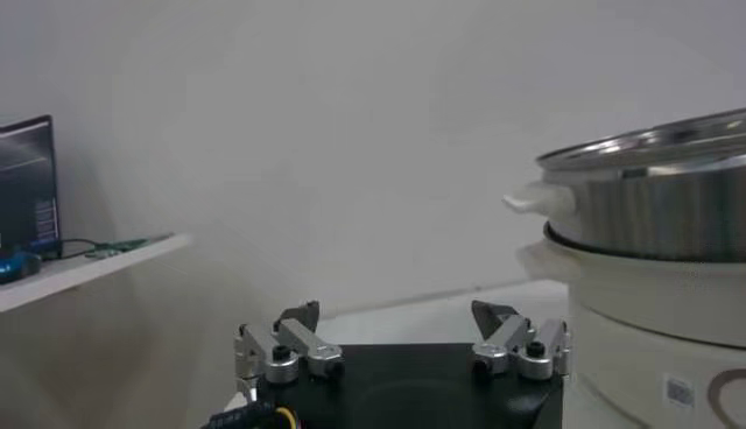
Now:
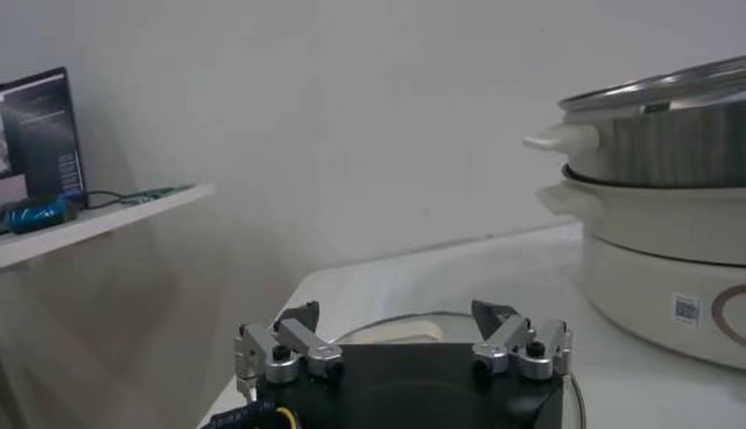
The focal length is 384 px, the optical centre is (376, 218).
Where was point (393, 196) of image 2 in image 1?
[377, 246]
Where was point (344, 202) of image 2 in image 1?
[327, 252]
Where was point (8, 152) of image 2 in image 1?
out of view
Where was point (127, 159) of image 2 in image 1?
[108, 205]
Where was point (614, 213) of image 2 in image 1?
[597, 281]
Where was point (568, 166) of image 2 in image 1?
[549, 225]
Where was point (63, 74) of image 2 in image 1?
[48, 121]
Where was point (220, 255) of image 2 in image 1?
[199, 306]
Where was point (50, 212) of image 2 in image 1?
[6, 268]
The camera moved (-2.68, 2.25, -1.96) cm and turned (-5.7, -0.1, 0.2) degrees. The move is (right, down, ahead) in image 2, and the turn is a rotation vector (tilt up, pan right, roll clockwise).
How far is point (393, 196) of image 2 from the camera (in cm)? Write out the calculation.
Match in image 1: (377, 246)
Lens distortion: small
With the camera's turn undone = (377, 246) rotated by (5.7, 0.1, -0.2) degrees = (378, 208)
Disparity in x = 378 - 393 = -15 px
Pixels from centre = 378 - 376 = 2 px
Depth = (focal length * move right - pixels from centre * move ahead) / disparity = (384 * (-2.68) - 2 * (-1.96)) / (-15) = (-1029.12 - (-3.92)) / (-15) = -1025.2 / (-15) = 68.3 cm
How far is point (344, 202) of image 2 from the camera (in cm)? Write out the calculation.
Match in image 1: (327, 252)
Lens distortion: small
With the camera's turn undone = (327, 252) rotated by (5.7, 0.1, -0.2) degrees = (328, 214)
Disparity in x = 328 - 344 = -16 px
Pixels from centre = 328 - 376 = -48 px
Depth = (focal length * move right - pixels from centre * move ahead) / disparity = (384 * (-2.68) - (-48) * (-1.96)) / (-16) = (-1029.12 - 94.08) / (-16) = -1123.2 / (-16) = 70.2 cm
